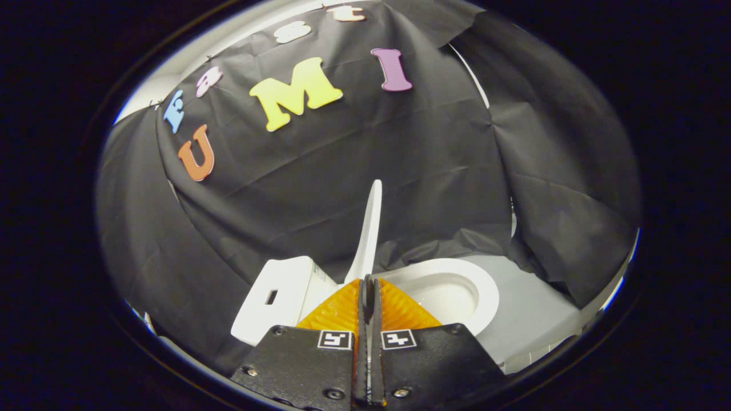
Question: What depth would a depth sensor at the camera report for the black cloth wall at (320,171) (centimetres)?
Answer: 88.2 centimeters

Question: The surface at (474,210) further away than the cistern at (280,297)?
Answer: yep

Question: How far back from the lens is the surface at (226,253) (centimetres)?
Answer: 98.4 centimeters

Question: farther from camera: the surface at (440,77) or the surface at (398,256)?
Answer: the surface at (398,256)

Question: I'm checking: the surface at (356,134) further than 40 centimeters from the camera?
Answer: yep

Question: camera to the surface at (223,138) distance pls
Give it in centimetres.
Answer: 67.1 centimeters

Question: Compute the norm of the vector from the black cloth wall at (320,171) to the cistern at (280,297). Give it in centimetres.
Answer: 68.7 centimeters

